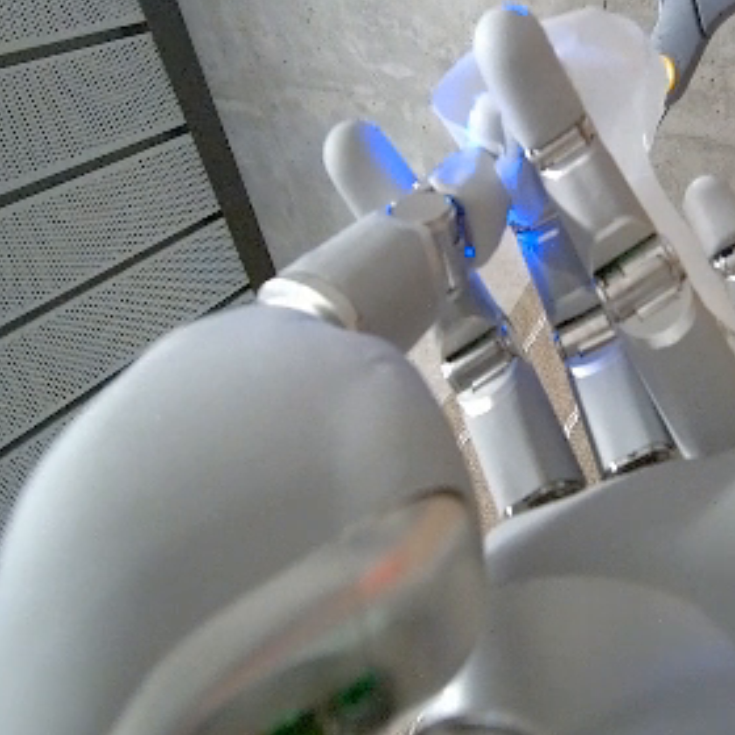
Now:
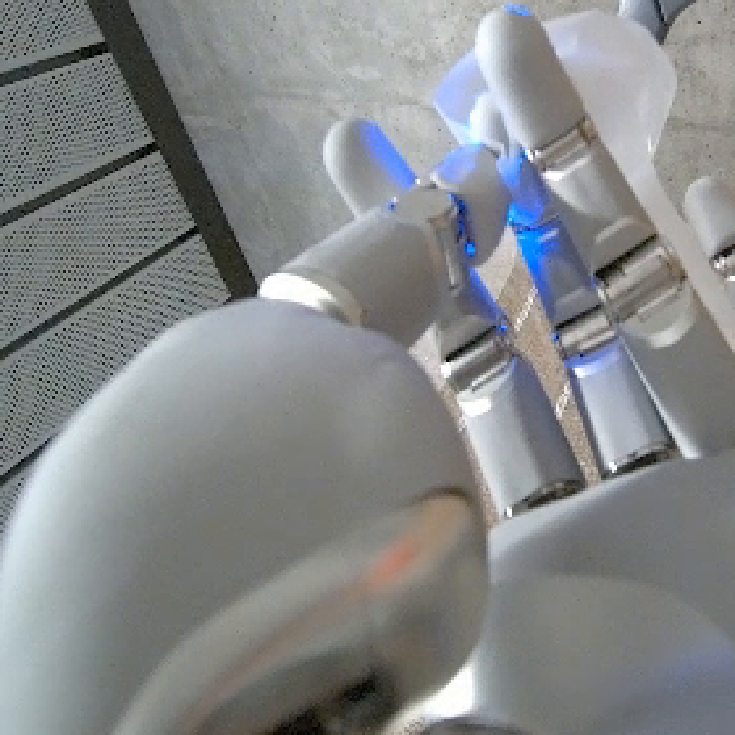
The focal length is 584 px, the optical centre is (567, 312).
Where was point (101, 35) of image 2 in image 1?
[142, 15]
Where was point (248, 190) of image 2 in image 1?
[274, 178]
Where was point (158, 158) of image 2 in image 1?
[188, 140]
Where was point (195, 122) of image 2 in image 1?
[227, 106]
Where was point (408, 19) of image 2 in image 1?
[444, 20]
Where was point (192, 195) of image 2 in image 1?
[219, 179]
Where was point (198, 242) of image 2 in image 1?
[222, 227]
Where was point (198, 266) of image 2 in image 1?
[219, 250]
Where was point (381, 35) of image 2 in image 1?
[416, 34]
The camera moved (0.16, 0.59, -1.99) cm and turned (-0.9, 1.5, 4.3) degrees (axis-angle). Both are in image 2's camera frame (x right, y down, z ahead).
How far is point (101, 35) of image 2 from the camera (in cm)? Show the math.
In image 1: (142, 15)
Lens distortion: small, but non-square pixels can throw off triangulation
Depth ~ 117.2 cm
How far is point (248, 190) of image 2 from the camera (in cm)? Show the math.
In image 1: (274, 178)
Lens distortion: small, but non-square pixels can throw off triangulation
Depth ~ 138.8 cm
